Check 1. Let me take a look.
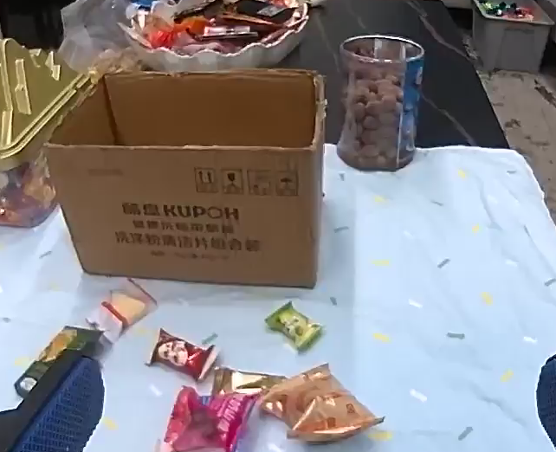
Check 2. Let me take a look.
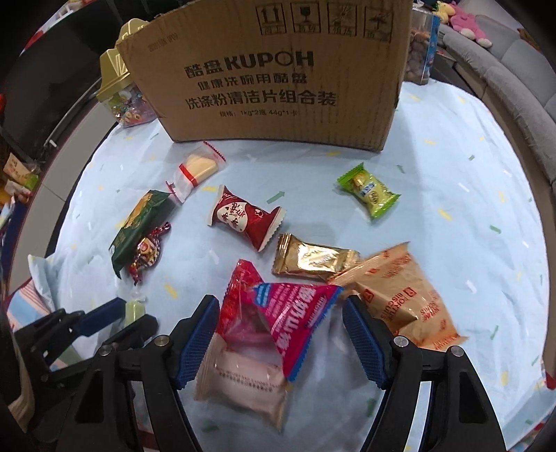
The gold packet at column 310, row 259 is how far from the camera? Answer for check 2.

Roughly 0.141 metres

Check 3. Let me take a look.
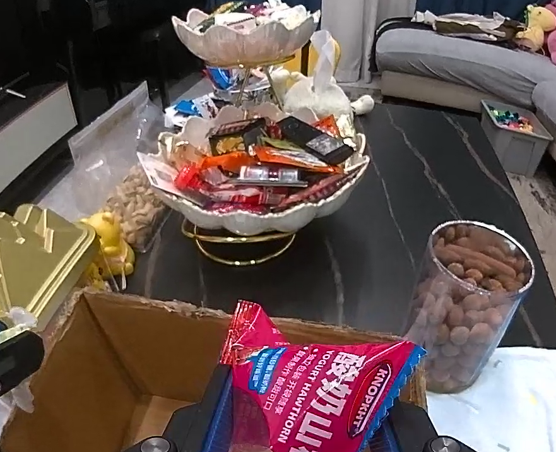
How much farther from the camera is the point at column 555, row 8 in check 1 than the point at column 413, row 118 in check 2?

1.357 metres

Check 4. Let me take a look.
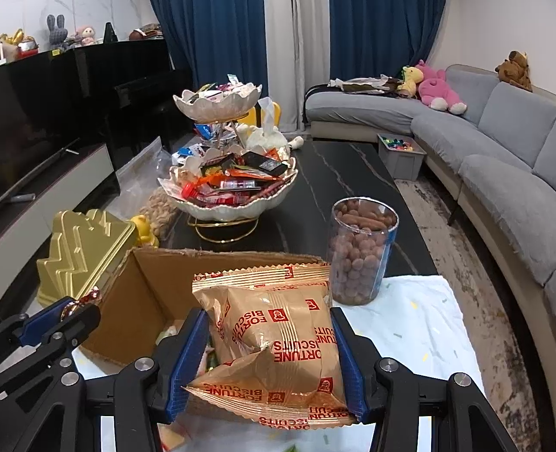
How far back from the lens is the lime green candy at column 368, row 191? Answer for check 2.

Roughly 0.147 metres

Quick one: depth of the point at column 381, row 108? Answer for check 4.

Roughly 1.621 metres

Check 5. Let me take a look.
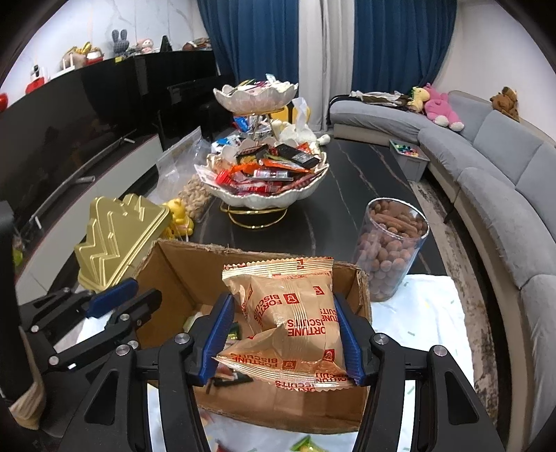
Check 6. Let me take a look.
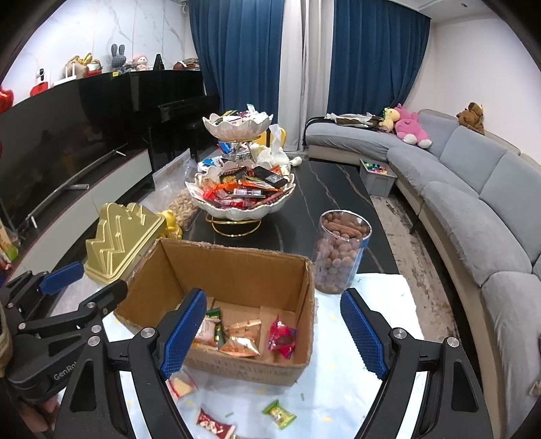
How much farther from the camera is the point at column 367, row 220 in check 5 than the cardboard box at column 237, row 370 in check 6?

0.071 metres

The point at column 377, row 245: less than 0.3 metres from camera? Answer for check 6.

No

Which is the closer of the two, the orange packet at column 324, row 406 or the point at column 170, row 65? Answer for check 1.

The orange packet at column 324, row 406

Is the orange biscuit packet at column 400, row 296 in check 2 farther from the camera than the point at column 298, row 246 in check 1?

No

